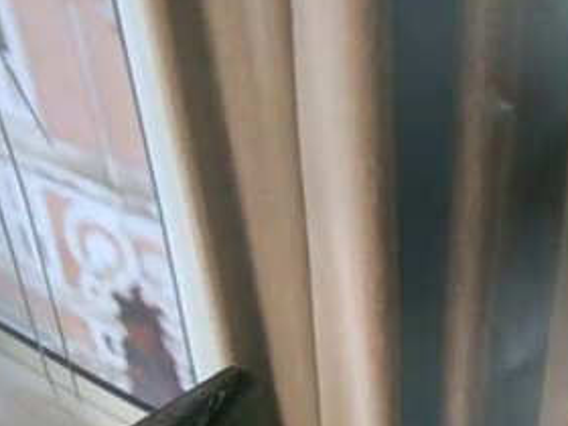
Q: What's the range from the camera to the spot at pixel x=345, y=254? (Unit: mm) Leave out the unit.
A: 190
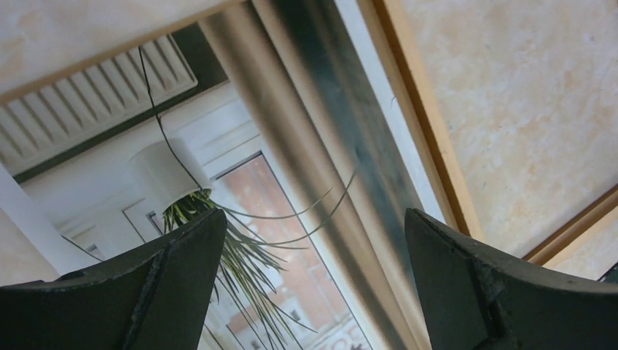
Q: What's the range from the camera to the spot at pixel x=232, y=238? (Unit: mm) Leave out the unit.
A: 258
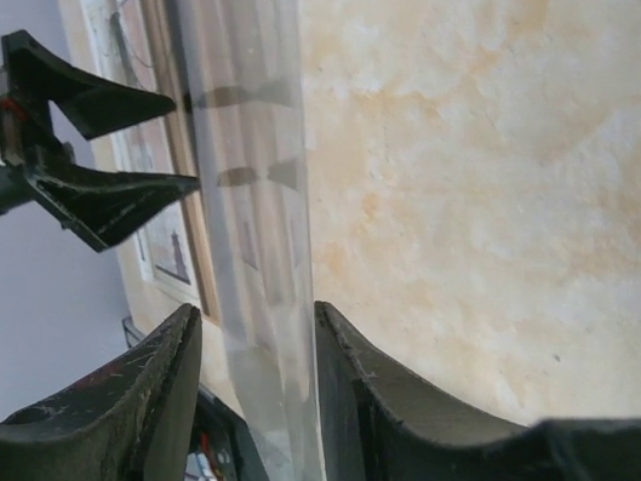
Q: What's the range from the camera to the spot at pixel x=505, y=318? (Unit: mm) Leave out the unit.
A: 207
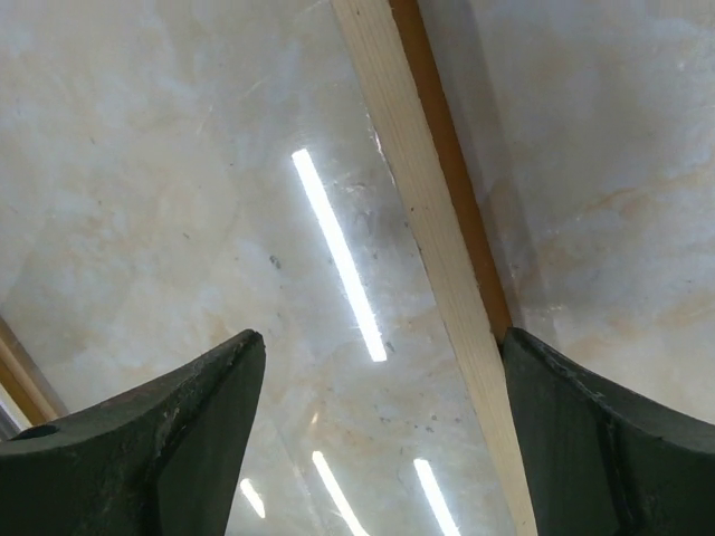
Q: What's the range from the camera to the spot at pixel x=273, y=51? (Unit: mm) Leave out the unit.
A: 156
